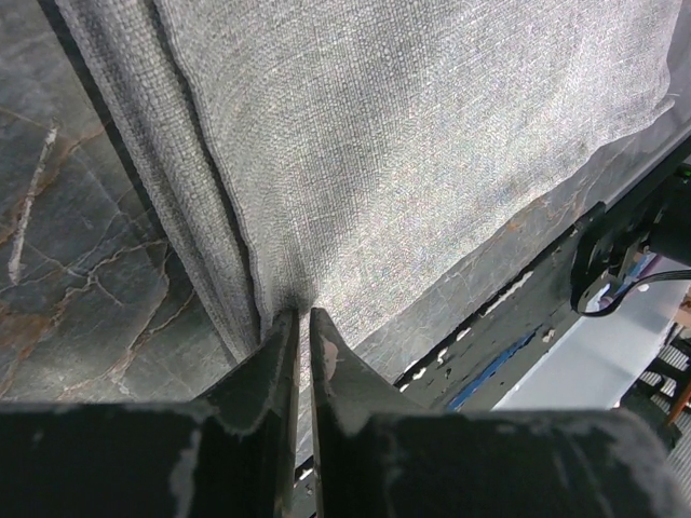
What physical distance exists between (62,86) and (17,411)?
0.233ft

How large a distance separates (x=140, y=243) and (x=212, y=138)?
30mm

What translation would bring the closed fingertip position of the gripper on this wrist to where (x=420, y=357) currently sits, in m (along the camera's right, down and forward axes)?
(0.050, 0.030, 0.086)

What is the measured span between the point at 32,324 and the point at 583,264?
0.313m

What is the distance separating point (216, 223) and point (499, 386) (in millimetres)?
273

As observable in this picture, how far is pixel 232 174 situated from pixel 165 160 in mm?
17

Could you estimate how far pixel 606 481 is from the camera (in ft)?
0.105

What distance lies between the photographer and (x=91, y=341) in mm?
108

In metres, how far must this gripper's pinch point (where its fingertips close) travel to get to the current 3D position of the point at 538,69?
0.127

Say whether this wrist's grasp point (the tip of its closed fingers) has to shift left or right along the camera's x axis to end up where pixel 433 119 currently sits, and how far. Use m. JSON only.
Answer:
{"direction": "right", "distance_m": 0.042}

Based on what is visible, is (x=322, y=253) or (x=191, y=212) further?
(x=322, y=253)

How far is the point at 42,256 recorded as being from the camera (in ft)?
0.302

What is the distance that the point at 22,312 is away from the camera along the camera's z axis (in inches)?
3.71

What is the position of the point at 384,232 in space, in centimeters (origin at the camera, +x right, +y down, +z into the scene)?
(1.3, -0.9, 16.3)

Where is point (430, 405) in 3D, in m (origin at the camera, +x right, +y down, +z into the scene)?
(0.048, 0.083, 0.270)

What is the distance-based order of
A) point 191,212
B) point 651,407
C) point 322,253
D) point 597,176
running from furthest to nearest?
point 651,407 > point 597,176 > point 322,253 > point 191,212

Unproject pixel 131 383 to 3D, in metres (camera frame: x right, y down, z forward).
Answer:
(-0.058, 0.034, 0.122)

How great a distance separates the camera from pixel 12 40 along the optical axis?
74 mm

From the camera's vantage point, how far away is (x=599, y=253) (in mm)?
320

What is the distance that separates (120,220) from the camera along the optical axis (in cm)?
10.0

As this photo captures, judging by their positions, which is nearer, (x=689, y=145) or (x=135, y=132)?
(x=135, y=132)

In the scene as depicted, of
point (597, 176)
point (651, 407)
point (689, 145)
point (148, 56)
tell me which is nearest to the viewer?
point (148, 56)

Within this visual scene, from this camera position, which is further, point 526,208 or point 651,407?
point 651,407

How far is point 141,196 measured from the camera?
101 millimetres

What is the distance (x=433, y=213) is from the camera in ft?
0.577

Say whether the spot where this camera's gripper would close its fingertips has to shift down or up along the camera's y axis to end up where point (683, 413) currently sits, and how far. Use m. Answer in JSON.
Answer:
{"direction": "down", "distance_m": 1.007}

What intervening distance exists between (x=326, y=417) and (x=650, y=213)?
350mm
